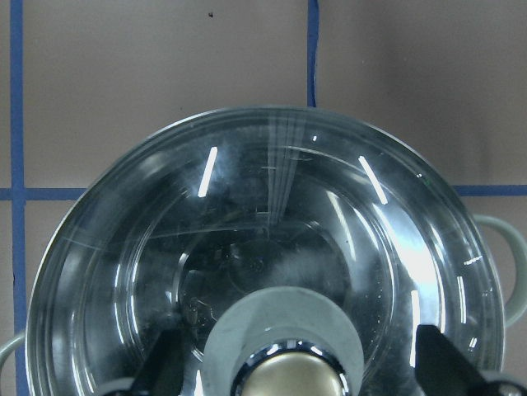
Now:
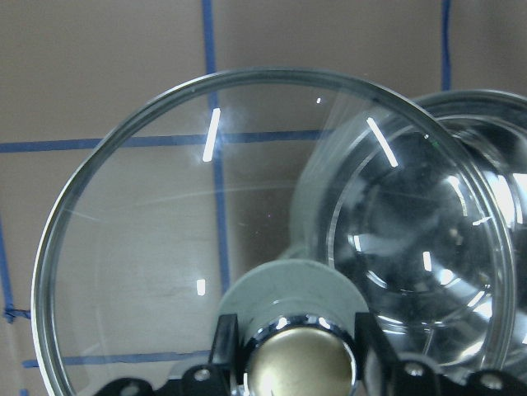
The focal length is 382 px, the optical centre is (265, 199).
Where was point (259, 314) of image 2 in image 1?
moved
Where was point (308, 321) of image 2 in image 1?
moved
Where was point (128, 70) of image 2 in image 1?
out of view
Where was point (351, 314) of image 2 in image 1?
moved
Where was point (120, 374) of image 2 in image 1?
out of view
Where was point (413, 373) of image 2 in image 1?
on the gripper
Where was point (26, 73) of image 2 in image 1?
out of view
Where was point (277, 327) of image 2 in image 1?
moved
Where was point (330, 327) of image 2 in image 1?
moved
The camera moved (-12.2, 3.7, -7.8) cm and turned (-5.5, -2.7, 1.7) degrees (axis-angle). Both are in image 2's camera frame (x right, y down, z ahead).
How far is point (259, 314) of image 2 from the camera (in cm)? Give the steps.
In image 1: it moved, so can't triangulate
Depth ≈ 15.7 cm
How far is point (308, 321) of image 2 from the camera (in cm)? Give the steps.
In image 1: it moved, so can't triangulate
Depth ≈ 14.5 cm
